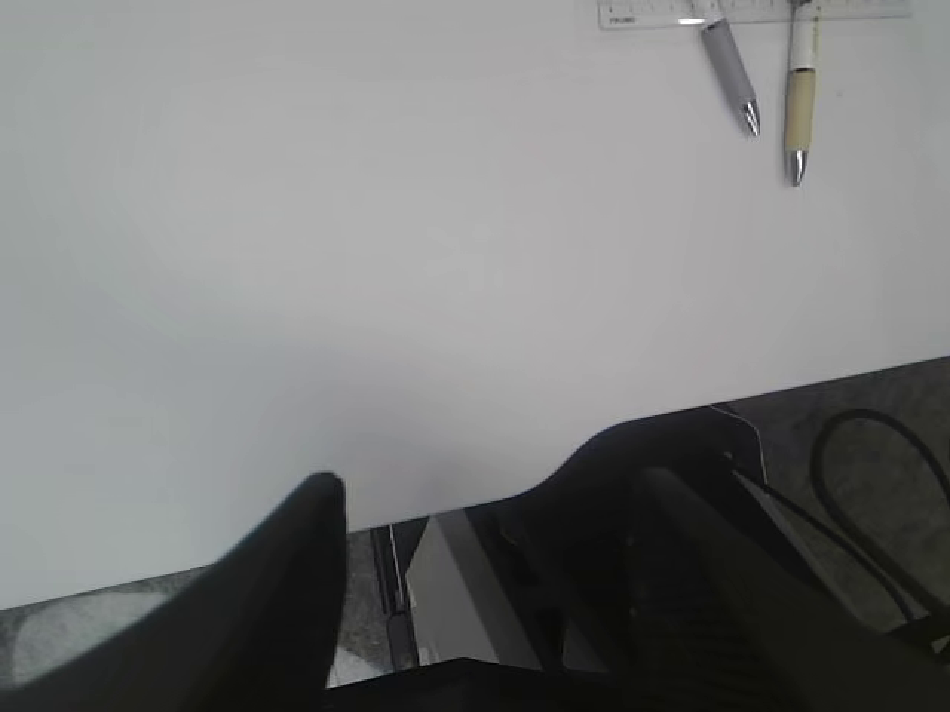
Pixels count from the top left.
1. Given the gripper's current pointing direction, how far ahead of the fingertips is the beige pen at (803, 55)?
About 27.6 centimeters
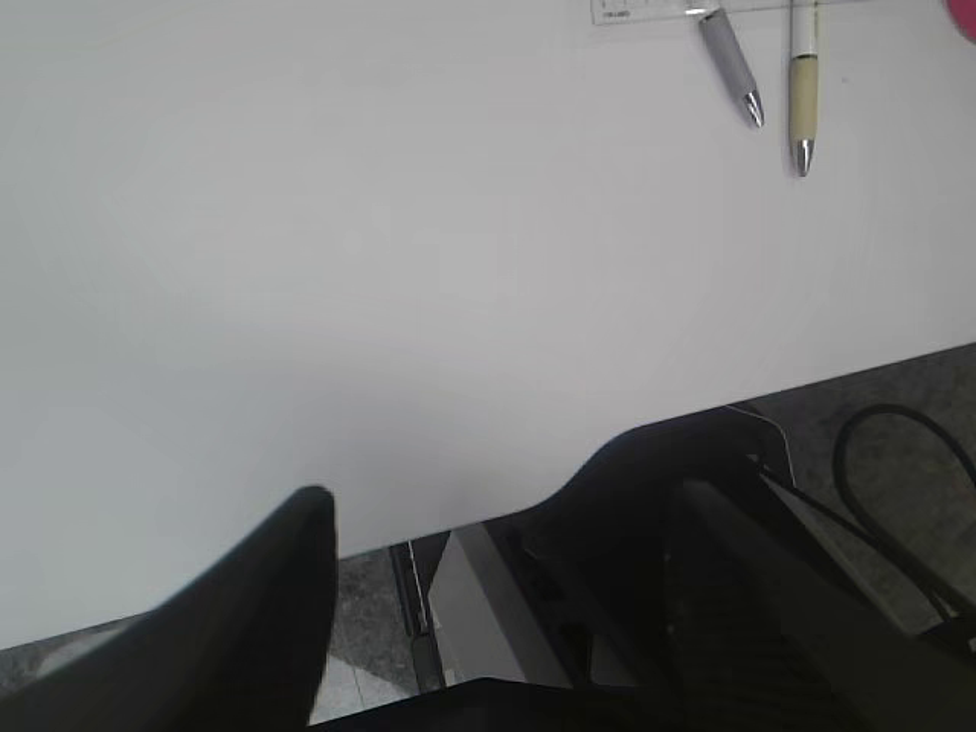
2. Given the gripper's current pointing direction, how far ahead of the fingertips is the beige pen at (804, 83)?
About 27.1 centimeters
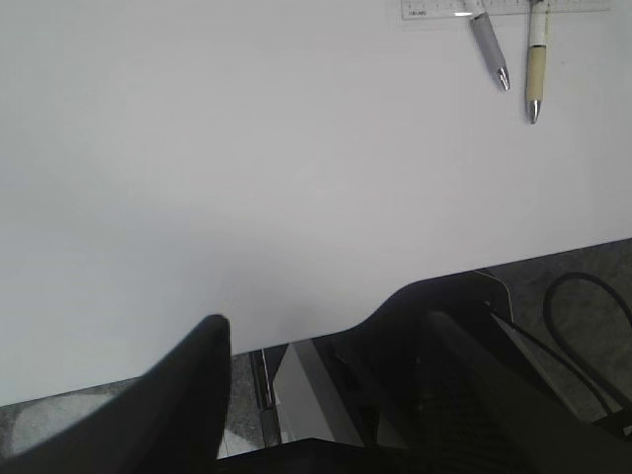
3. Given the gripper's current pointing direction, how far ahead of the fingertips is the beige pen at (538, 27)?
About 27.8 centimeters
